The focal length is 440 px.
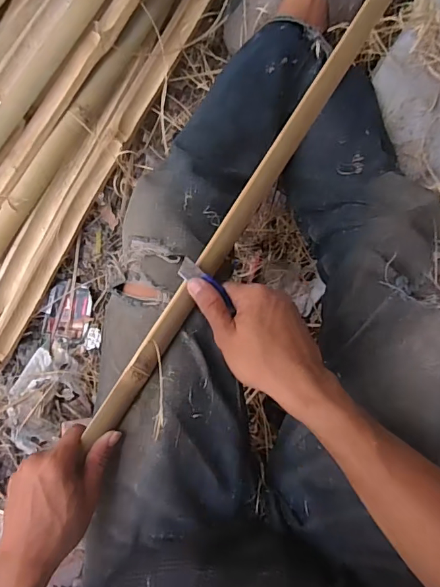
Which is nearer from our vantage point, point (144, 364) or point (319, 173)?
point (144, 364)

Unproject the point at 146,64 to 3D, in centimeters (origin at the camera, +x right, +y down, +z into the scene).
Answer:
(-11.8, -35.2, 69.4)

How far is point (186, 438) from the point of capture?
0.423 m

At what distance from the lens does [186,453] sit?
42.0 cm

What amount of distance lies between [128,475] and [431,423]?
0.295m

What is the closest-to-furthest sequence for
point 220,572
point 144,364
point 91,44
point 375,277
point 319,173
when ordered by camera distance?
point 220,572 < point 144,364 < point 375,277 < point 319,173 < point 91,44

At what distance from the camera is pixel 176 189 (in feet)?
1.527

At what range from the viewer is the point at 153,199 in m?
0.460

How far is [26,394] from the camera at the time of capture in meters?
0.660

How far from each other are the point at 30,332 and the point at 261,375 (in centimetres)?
46.4

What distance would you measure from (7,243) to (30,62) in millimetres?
265

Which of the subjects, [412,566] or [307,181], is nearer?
[412,566]

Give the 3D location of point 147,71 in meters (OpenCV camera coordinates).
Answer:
(-0.118, -0.343, 0.696)

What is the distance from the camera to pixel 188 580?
350 millimetres

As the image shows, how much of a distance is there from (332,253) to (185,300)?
19.5cm

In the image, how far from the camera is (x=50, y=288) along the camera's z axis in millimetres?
691

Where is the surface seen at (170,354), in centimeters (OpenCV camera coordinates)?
(-5.2, 6.3, 43.8)

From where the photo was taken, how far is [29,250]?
0.667 metres

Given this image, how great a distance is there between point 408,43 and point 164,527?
70.2 cm

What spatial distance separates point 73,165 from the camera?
67.7 centimetres

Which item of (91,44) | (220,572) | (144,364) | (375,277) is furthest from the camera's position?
(91,44)

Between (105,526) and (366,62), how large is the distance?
0.697 m

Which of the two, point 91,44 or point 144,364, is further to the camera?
point 91,44
